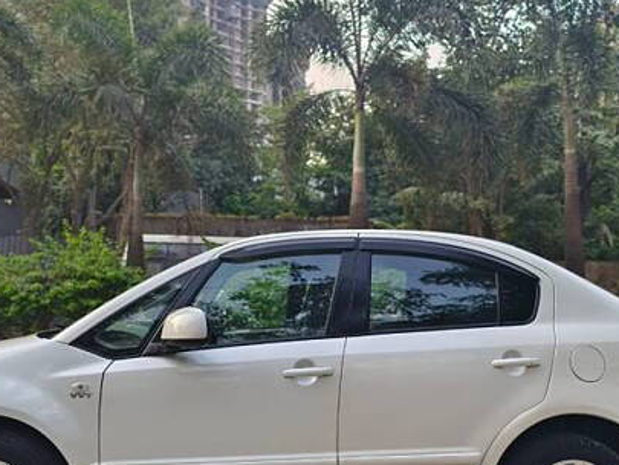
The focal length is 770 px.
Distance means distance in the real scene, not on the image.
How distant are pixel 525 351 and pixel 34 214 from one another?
30015 millimetres

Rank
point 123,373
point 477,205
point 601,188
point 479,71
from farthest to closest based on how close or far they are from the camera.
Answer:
point 601,188 > point 477,205 > point 479,71 > point 123,373

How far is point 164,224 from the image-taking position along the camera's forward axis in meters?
27.0

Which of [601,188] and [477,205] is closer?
[477,205]

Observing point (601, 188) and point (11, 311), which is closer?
point (11, 311)

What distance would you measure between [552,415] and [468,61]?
12568 mm

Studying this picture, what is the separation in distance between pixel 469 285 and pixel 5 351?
85.5 inches

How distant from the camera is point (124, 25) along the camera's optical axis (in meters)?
18.9

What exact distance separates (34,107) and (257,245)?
14898 millimetres

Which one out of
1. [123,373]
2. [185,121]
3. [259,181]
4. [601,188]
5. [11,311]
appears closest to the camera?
[123,373]

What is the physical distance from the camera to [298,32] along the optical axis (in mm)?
14117

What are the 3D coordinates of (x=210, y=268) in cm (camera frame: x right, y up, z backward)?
(-47, -17, -364)

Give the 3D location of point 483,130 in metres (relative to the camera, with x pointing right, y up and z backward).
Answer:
(3.27, 1.90, -14.57)

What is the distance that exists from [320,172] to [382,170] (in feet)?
14.4

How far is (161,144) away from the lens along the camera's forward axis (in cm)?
1878

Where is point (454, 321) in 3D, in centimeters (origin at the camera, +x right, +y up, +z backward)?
(67, -42, -355)

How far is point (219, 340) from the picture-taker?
11.3ft

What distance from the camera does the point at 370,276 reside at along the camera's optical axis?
3.62m

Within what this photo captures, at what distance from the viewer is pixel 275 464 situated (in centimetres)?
330

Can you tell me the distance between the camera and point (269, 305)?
3.60 meters

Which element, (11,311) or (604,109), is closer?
(11,311)

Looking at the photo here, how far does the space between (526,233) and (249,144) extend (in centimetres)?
1153

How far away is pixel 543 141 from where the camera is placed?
1673 centimetres
